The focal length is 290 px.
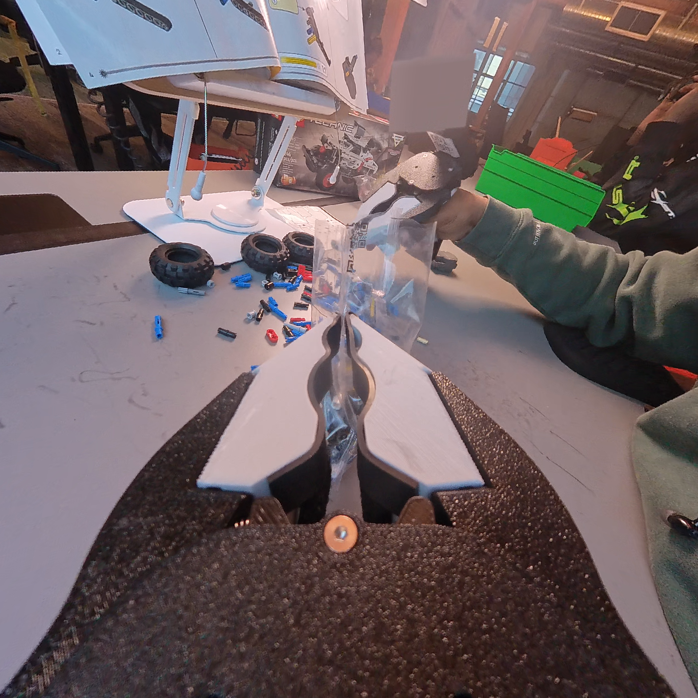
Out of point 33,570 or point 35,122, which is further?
point 35,122

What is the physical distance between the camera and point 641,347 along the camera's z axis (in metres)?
0.38

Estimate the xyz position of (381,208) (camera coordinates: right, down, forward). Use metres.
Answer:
(0.040, -0.171, 0.356)

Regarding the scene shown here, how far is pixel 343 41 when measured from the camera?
35.6 cm

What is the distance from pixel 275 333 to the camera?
0.28 m

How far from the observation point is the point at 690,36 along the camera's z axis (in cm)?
394.7

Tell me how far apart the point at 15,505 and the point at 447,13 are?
324.5cm

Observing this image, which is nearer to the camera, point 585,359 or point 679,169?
point 585,359

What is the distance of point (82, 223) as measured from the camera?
0.32 meters

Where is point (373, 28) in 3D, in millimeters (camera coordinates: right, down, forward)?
(46, -610, 557)

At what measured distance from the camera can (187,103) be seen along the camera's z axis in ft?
0.90

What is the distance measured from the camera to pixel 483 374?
12.93 inches

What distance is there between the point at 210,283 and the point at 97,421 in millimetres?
165

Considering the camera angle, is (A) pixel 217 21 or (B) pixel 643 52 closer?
(A) pixel 217 21

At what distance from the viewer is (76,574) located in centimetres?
13.5

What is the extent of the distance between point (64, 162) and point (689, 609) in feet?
9.27

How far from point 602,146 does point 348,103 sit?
3.99 meters

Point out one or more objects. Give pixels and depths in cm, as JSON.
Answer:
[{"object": "open instruction booklet", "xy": [189, 34], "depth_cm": 21.2}]
